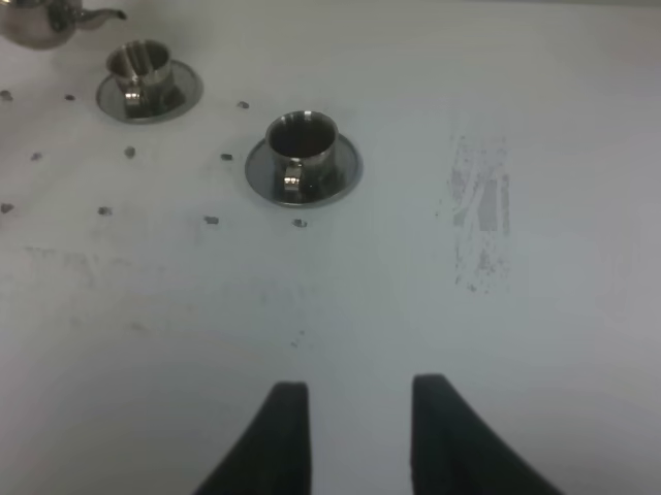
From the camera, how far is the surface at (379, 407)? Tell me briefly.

Looks like 38.5 centimetres.

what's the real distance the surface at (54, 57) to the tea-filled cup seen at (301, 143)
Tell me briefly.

Close to 31.8 centimetres.

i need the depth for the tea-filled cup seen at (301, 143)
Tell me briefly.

Roughly 51.0 centimetres.

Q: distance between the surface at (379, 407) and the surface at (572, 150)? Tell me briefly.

Estimated: 29.1 centimetres.

